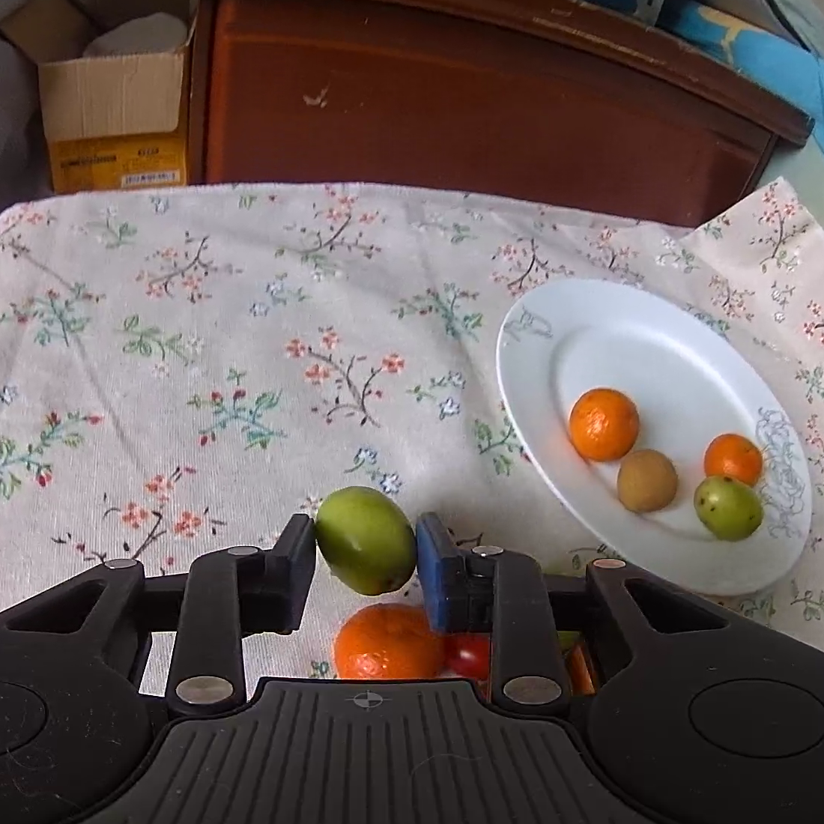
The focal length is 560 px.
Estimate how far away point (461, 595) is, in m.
0.11
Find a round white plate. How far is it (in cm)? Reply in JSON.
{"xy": [586, 340], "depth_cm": 29.6}
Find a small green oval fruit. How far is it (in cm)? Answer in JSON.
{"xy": [365, 538], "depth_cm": 14.9}
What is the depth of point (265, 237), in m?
0.31
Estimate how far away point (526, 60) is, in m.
0.29
